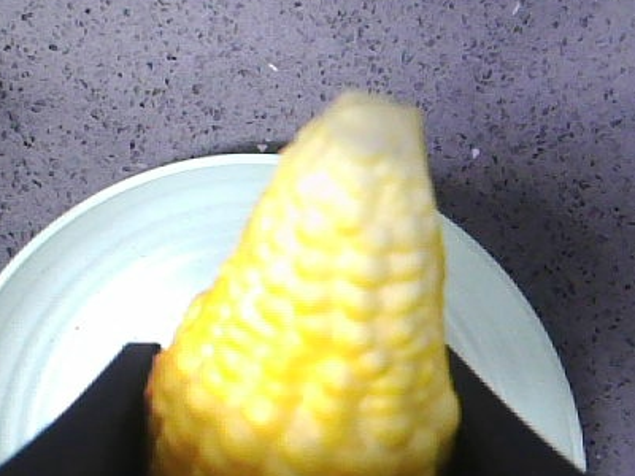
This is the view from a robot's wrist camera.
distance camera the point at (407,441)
About 9.1 centimetres from the camera.
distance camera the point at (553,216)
About 26.7 centimetres from the camera.
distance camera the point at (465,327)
About 24.6 centimetres from the camera.
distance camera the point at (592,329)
About 26.7 centimetres from the camera.
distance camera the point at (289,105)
About 26.8 centimetres from the camera.
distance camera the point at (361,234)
About 8.4 centimetres from the camera.
